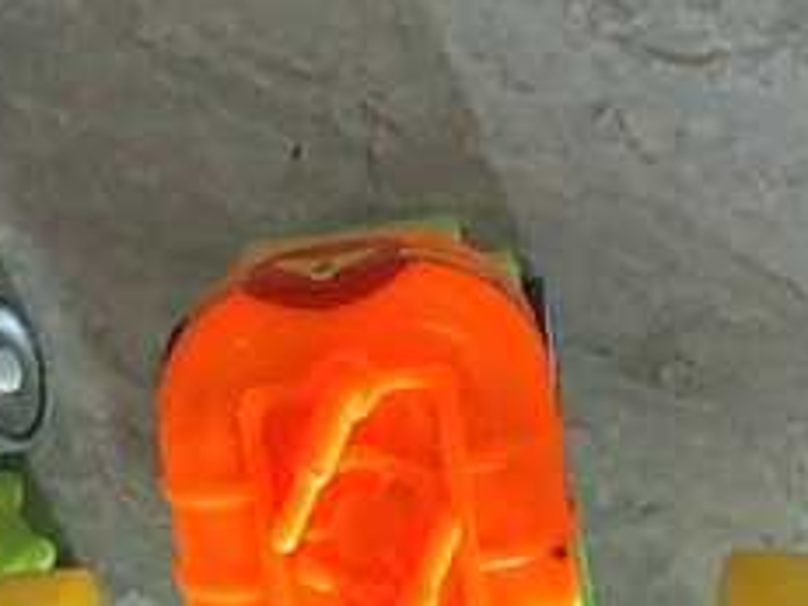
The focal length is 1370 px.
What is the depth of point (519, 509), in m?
0.082
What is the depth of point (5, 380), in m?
0.113
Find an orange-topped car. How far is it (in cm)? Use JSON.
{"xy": [383, 583], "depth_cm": 8.1}
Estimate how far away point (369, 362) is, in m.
0.080
